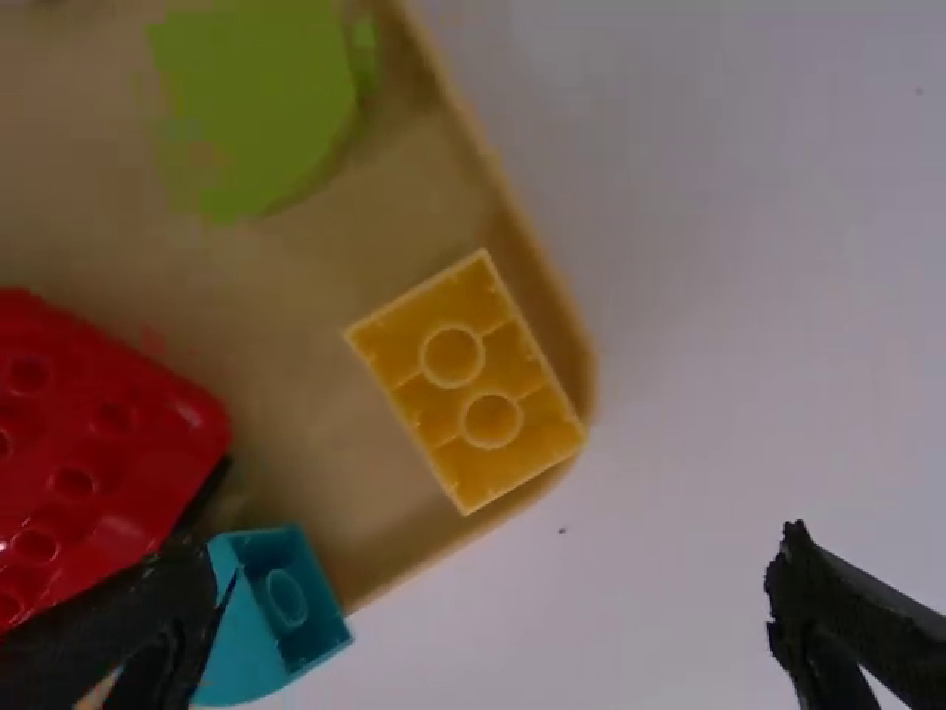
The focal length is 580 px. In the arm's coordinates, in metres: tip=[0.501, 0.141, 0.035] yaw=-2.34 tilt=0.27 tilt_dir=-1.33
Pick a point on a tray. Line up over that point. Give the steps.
Tray: at (482, 163)
Where the gripper would land: (466, 485)
Error right in the picture ≈ 0.007 m
Error up in the picture ≈ 0.069 m
Picture right, in the arm's axes = (cos(yaw), sin(yaw)) = (cos(-2.34), sin(-2.34)) = (-0.696, -0.718)
Picture up, in the arm's axes = (-sin(yaw), cos(yaw)) = (0.718, -0.696)
Move = error right × picture right + error up × picture up = 0.007 × (-0.696, -0.718) + 0.069 × (0.718, -0.696) = (0.045, -0.053) m
New position = tip + move = (0.501, 0.141) + (0.045, -0.053) = (0.546, 0.088) m
Length of the move = √(0.045² + (-0.053)²) = 0.070 m
Lined up already (within 0.02 m)? 0.070 ≥ 0.02, so no
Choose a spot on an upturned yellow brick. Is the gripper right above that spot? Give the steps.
Upturned yellow brick: at (469, 389)
Where the gripper would land: (466, 485)
Error right in the picture ≈ 0.001 m
Error up in the picture ≈ 0.022 m
Picture right, in the arm's axes = (cos(yaw), sin(yaw)) = (cos(-2.34), sin(-2.34)) = (-0.696, -0.718)
Picture up, in the arm's axes = (-sin(yaw), cos(yaw)) = (0.718, -0.696)
Move = error right × picture right + error up × picture up = 0.001 × (-0.696, -0.718) + 0.022 × (0.718, -0.696) = (0.015, -0.016) m
New position = tip + move = (0.501, 0.141) + (0.015, -0.016) = (0.516, 0.125) m
Length of the move = √(0.015² + (-0.016)²) = 0.022 m
Lined up (within 0.02 m)? 0.022 ≥ 0.02, so no
